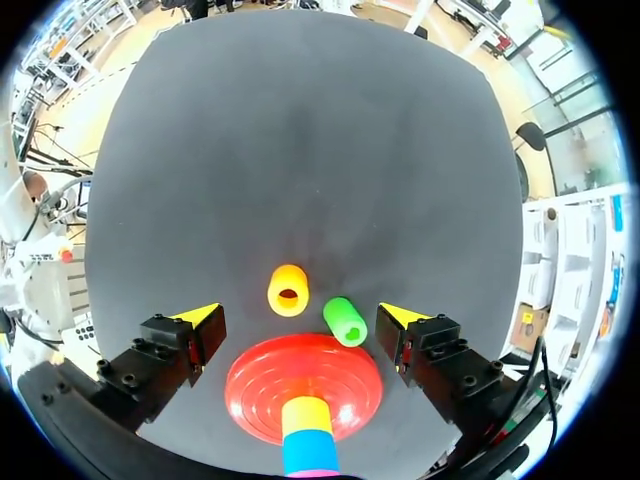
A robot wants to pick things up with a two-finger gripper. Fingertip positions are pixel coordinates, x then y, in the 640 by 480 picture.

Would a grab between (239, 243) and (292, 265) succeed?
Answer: No

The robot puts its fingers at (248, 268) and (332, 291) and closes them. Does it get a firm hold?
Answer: Yes

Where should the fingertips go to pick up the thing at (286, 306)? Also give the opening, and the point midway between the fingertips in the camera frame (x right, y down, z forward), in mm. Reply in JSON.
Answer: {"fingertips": [[258, 283], [319, 288]], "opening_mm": 49, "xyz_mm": [-15, 42, 162]}

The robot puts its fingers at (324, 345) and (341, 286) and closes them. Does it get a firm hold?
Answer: Yes

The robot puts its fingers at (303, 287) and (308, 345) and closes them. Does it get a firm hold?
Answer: No

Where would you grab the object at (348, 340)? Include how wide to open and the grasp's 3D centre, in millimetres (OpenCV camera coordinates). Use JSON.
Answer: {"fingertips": [[318, 332], [365, 303]], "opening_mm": 46, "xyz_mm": [29, 71, 166]}

